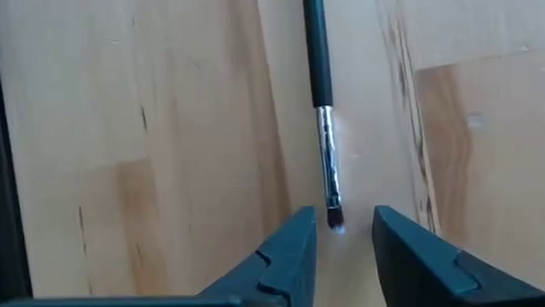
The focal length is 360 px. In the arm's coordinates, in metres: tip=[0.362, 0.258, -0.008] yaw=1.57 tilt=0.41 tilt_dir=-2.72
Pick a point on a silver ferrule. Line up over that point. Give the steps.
Silver ferrule: pixel (328, 153)
Spot straight below the gripper: (350, 220)
Gap right in the image: about -0.005 m
Gap up in the image: about 0.020 m
Image right, in the arm's axes = (cos(yaw), sin(yaw)) = (cos(1.57), sin(1.57)) = (0.001, 1.000)
Image up, in the arm's axes = (-sin(yaw), cos(yaw)) = (-1.000, 0.001)
Move = gap right * image right + gap up * image up = -0.005 * (0.001, 1.000) + 0.020 * (-1.000, 0.001) = (-0.020, -0.005) m
New position = tip + move = (0.362, 0.258) + (-0.020, -0.005) = (0.342, 0.253) m
Distance to move = sqrt((-0.020)^2 + (-0.005)^2) = 0.021 m
Lined up before the move (within 0.02 m)? 0.021 >= 0.02, so no
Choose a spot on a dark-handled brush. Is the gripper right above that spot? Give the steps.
Dark-handled brush: pixel (316, 30)
Spot straight below the gripper: (350, 220)
Gap right in the image: about -0.008 m
Gap up in the image: about 0.054 m
Image right, in the arm's axes = (cos(yaw), sin(yaw)) = (cos(1.57), sin(1.57)) = (0.001, 1.000)
Image up, in the arm's axes = (-sin(yaw), cos(yaw)) = (-1.000, 0.001)
Move = gap right * image right + gap up * image up = -0.008 * (0.001, 1.000) + 0.054 * (-1.000, 0.001) = (-0.054, -0.008) m
New position = tip + move = (0.362, 0.258) + (-0.054, -0.008) = (0.308, 0.250) m
Distance to move = sqrt((-0.054)^2 + (-0.008)^2) = 0.055 m
Lined up (within 0.02 m)? 0.055 >= 0.02, so no
